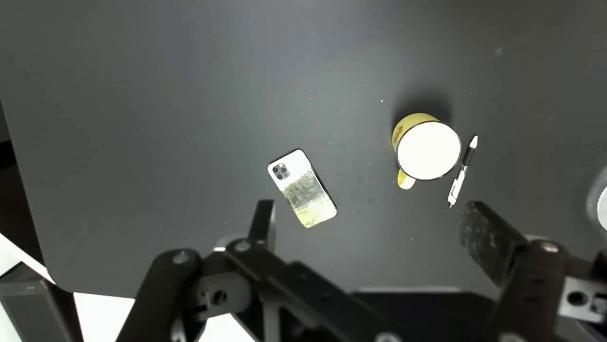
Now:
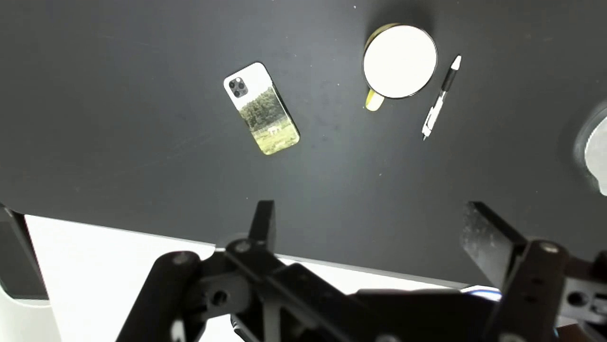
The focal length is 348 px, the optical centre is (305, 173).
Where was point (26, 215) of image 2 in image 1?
[75, 295]
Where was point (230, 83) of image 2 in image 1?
[274, 168]
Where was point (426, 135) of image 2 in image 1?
[451, 203]
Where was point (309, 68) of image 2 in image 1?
[344, 152]
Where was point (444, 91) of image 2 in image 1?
[465, 165]
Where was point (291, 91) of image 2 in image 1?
[328, 172]
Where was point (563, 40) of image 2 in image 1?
[564, 119]
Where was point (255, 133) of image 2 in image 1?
[296, 209]
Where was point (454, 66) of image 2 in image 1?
[472, 145]
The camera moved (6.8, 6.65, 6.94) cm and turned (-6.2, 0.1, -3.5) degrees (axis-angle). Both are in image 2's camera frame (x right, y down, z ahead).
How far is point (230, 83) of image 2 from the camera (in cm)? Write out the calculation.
Same point in image 1: (274, 168)
Lens distortion: small
Without the rotation = (274, 168) rotated by (6.2, -0.1, 3.5) degrees = (275, 128)
Parallax in x = 275 - 230 = 45 px
Pixels from centre = 275 - 305 = -30 px
Depth = (focal length × move right - pixels from centre × move ahead) / parallax = (348 × 6.8 - (-30) × 6.94) / 45 = (2366.4 - (-208.2)) / 45 = 2574.6 / 45 = 57.2 cm
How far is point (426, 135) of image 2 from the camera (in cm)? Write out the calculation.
Same point in image 1: (451, 203)
Lens distortion: small
Without the rotation = (451, 203) rotated by (6.2, -0.1, 3.5) degrees = (449, 174)
Parallax in y = 174 - 135 = 39 px
Pixels from centre = 174 - 173 = 1 px
Depth = (focal length × move down - pixels from centre × move ahead) / parallax = (348 × 6.65 - 1 × 6.94) / 39 = (2314.2 - 6.94) / 39 = 2307.26 / 39 = 59.2 cm
